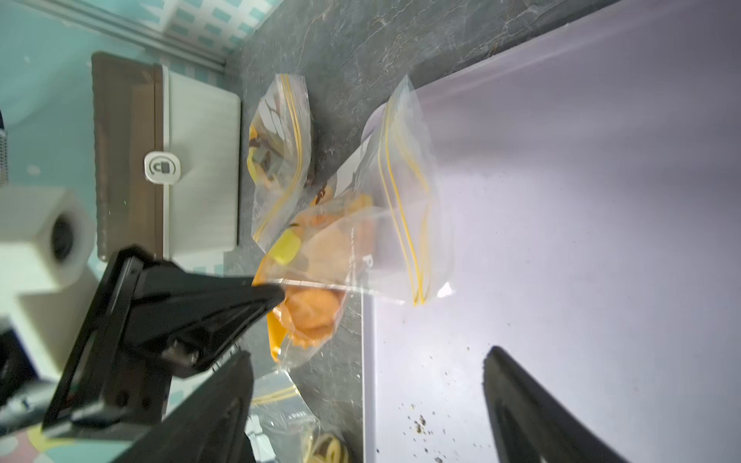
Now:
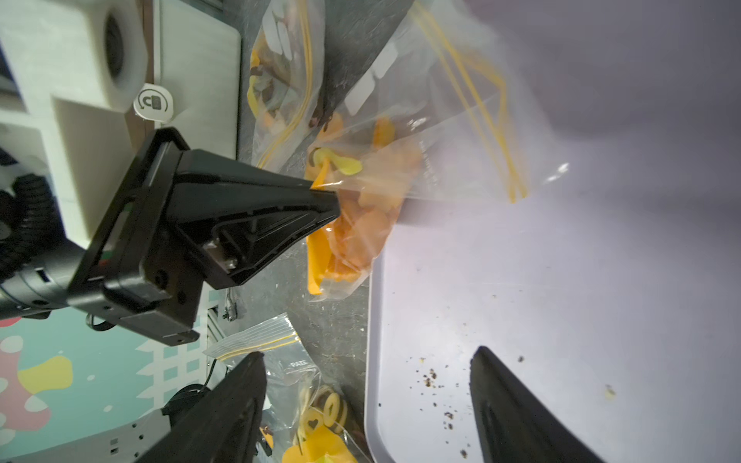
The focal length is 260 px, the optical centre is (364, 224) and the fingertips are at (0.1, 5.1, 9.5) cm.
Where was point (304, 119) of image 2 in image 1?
[297, 187]
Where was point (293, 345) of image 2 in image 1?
[293, 397]
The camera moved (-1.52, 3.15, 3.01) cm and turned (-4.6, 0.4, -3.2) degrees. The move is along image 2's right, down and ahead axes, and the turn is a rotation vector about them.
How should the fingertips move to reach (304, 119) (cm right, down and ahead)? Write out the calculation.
Same point in image 1: (297, 187)
Lens distortion: small, but non-square pixels can throw off triangulation
Depth ≈ 24.7 cm
Right of the camera ≈ -5.7 cm
Down from the camera ≈ -9.3 cm
From the fingertips = (right, down, depth) − fingertips = (-5.7, -9.3, 24.7) − (0.1, 5.1, 9.5) = (-5.8, -14.4, 15.2) cm
Between the fingers? no
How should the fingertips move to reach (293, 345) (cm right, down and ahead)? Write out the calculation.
Same point in image 1: (293, 397)
Lens distortion: small, but non-square pixels can throw off triangulation
Depth ≈ 24.5 cm
Right of the camera ≈ -6.7 cm
Down from the camera ≈ 10.7 cm
From the fingertips = (right, down, depth) − fingertips = (-6.7, 10.7, 24.5) − (0.1, 5.1, 9.5) = (-6.8, 5.6, 15.0) cm
Between the fingers? no
